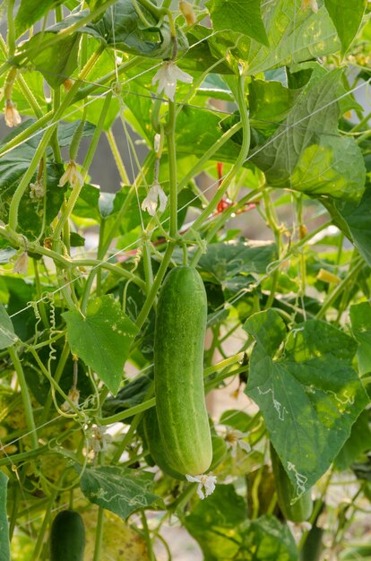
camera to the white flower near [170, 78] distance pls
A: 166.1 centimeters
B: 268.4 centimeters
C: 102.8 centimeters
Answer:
C
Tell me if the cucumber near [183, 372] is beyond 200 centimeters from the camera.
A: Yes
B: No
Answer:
B
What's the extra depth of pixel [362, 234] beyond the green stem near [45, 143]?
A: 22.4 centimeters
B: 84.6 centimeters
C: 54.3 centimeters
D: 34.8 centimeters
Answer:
D
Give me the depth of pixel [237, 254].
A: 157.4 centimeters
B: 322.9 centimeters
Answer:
A
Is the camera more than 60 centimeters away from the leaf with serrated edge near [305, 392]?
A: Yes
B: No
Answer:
A
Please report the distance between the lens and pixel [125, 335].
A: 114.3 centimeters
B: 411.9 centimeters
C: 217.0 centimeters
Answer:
A
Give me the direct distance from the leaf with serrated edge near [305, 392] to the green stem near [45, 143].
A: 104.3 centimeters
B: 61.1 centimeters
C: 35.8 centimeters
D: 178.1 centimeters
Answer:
C
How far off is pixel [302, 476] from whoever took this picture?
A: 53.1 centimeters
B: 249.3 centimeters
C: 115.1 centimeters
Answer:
C
